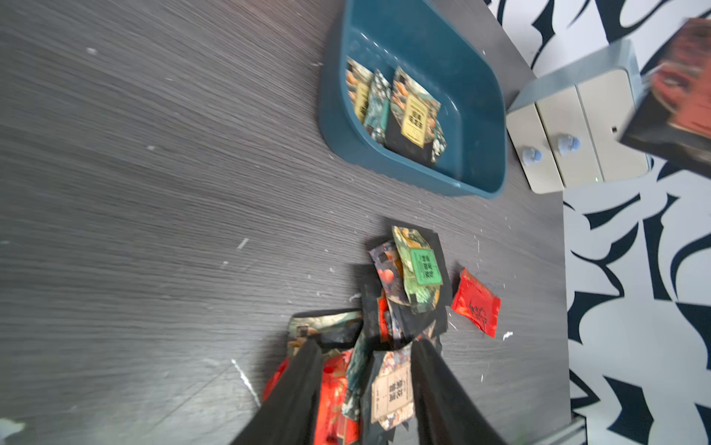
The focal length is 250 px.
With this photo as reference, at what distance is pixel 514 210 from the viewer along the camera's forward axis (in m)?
0.465

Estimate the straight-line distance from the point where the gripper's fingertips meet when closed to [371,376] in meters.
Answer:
0.126

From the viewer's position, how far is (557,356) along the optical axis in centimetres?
51.4

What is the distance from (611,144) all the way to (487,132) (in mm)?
233

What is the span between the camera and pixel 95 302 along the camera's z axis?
13.9cm

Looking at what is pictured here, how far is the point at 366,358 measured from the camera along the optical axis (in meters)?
0.220

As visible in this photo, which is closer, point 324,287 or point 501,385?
point 324,287

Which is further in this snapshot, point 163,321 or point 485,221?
point 485,221

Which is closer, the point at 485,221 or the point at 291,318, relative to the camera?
the point at 291,318

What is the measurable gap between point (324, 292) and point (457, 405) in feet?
0.555

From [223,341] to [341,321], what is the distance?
0.304 feet

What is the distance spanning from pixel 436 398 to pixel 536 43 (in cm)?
75.6

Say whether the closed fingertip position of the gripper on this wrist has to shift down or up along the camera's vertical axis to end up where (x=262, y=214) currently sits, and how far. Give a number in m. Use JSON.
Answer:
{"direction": "up", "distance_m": 0.052}

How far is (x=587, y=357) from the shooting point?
0.586 meters

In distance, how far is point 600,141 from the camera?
15.71 inches

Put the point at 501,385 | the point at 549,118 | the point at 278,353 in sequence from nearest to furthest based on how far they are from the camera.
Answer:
the point at 278,353 < the point at 501,385 < the point at 549,118

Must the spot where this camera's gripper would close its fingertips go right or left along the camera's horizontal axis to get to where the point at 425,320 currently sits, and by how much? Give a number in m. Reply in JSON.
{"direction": "right", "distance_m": 0.064}

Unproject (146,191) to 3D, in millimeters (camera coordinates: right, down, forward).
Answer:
(-134, -15, 157)

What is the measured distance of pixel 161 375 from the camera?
6.00 inches

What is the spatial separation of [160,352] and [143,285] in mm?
40

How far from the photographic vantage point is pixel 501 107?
0.324 meters

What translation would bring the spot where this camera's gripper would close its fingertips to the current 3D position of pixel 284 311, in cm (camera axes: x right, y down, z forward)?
(-6.0, 2.1, 10.4)

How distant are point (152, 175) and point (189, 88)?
0.063 metres

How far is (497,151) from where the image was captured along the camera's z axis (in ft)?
1.059

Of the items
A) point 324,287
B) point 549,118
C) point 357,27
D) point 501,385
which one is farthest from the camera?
point 549,118

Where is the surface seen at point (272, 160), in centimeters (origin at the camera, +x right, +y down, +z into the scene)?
(-7.2, -4.3, 20.6)

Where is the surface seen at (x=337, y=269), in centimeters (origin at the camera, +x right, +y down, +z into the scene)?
(-2.1, 4.6, 23.2)
